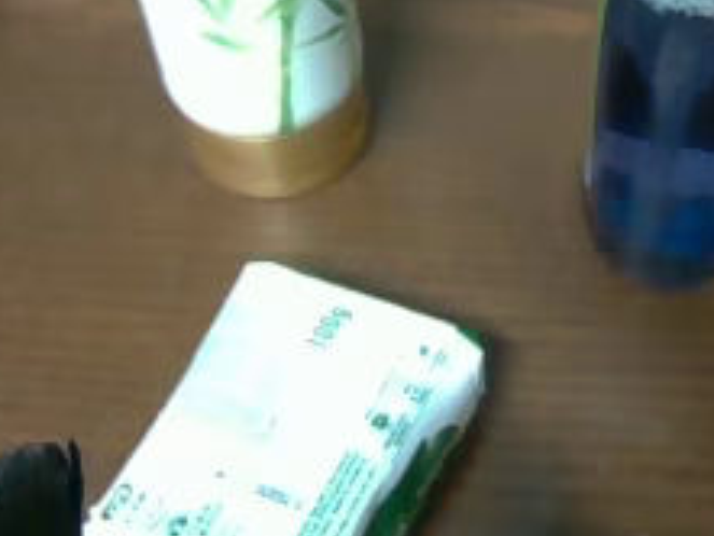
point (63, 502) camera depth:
105 mm
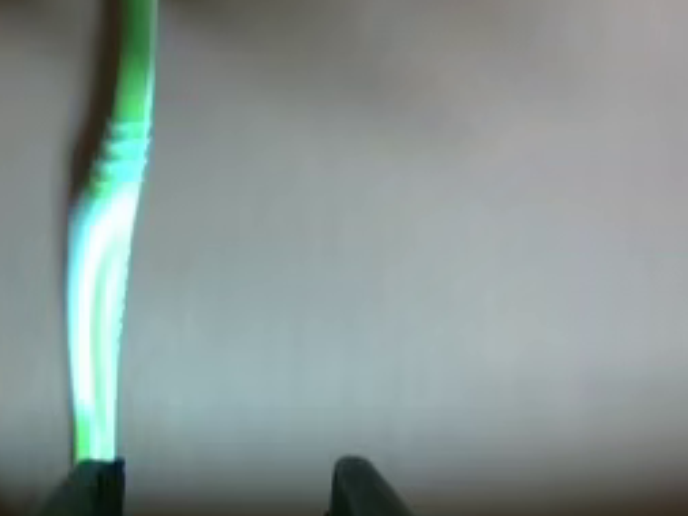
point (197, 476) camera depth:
174 mm
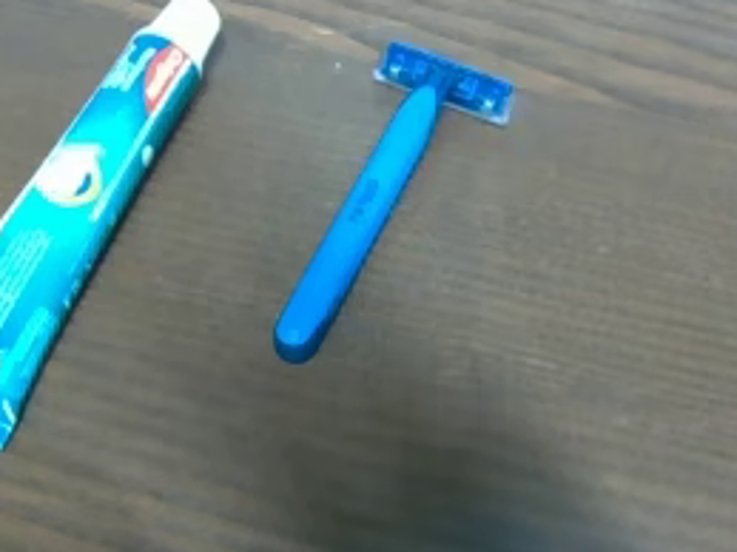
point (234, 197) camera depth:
258 mm
